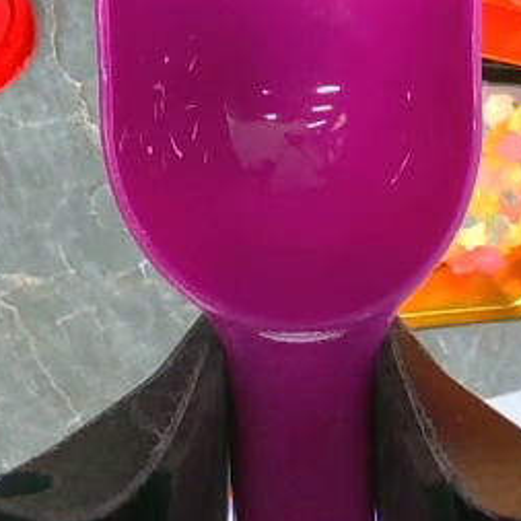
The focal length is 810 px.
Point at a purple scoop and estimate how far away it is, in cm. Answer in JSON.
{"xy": [279, 27], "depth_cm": 12.0}
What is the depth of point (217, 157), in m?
0.122
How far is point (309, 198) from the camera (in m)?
0.122
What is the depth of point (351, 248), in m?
0.121
